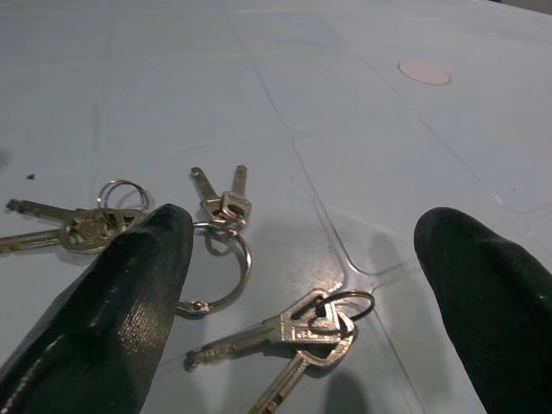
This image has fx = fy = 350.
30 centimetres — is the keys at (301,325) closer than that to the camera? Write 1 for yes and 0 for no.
1
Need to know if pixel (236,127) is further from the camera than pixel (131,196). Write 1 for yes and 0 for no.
1
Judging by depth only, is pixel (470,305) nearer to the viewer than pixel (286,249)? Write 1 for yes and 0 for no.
1
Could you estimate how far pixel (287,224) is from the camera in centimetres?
Close to 15.6 centimetres.
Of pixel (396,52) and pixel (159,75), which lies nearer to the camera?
Closer: pixel (159,75)
